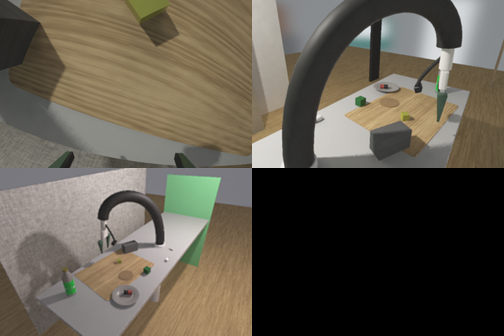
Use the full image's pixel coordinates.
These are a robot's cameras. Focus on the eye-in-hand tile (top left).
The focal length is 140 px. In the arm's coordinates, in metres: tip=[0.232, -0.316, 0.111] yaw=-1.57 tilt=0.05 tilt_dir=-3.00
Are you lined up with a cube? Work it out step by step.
Cube: at (145, 1)
Going straight down, the gripper lands at: (126, 118)
Error right in the picture ≈ 0.020 m
Error up in the picture ≈ 0.122 m
Picture right, in the arm's axes = (cos(yaw), sin(yaw)) = (cos(-1.57), sin(-1.57)) = (0.001, -1.000)
Picture up, in the arm's axes = (-sin(yaw), cos(yaw)) = (1.000, 0.001)
Move = error right × picture right + error up × picture up = 0.020 × (0.001, -1.000) + 0.122 × (1.000, 0.001) = (0.122, -0.020) m
New position = tip + move = (0.232, -0.316) + (0.122, -0.020) = (0.354, -0.336) m
Distance to move = √(0.122² + (-0.020)²) = 0.124 m
Lined up (within 0.02 m)? 0.124 ≥ 0.02, so no
